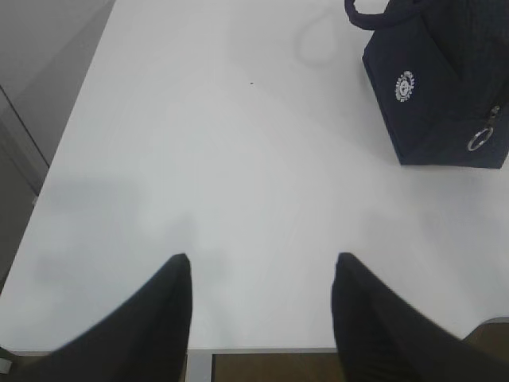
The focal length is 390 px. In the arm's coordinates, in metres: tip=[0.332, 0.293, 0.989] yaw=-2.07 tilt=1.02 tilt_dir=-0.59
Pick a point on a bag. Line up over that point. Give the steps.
Bag: at (437, 88)
Spot straight below the gripper: below the picture
Error right in the picture ≈ 0.174 m
Error up in the picture ≈ 0.234 m
Picture right, in the arm's axes = (cos(yaw), sin(yaw)) = (cos(-2.07), sin(-2.07)) = (-0.479, -0.878)
Picture up, in the arm's axes = (-sin(yaw), cos(yaw)) = (0.878, -0.479)
Move = error right × picture right + error up × picture up = 0.174 × (-0.479, -0.878) + 0.234 × (0.878, -0.479) = (0.122, -0.265) m
New position = tip + move = (0.332, 0.293) + (0.122, -0.265) = (0.454, 0.028) m
Length of the move = √(0.122² + (-0.265)²) = 0.292 m
Lined up before the move (within 0.02 m)? 0.292 ≥ 0.02, so no
